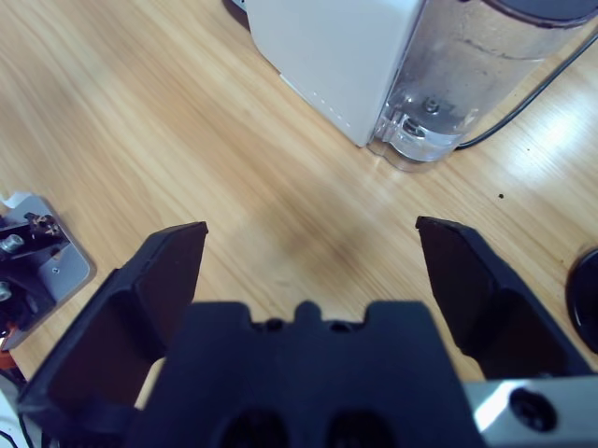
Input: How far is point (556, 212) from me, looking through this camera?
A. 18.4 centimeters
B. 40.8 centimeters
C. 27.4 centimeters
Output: C.
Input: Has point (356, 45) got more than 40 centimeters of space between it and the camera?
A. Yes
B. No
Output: B.
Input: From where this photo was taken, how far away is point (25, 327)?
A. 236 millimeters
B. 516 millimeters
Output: A.
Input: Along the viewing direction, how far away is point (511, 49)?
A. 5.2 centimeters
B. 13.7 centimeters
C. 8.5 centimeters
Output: B.
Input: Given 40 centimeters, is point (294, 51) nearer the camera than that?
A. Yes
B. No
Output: A.
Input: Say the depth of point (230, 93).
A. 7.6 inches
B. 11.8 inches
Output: B.
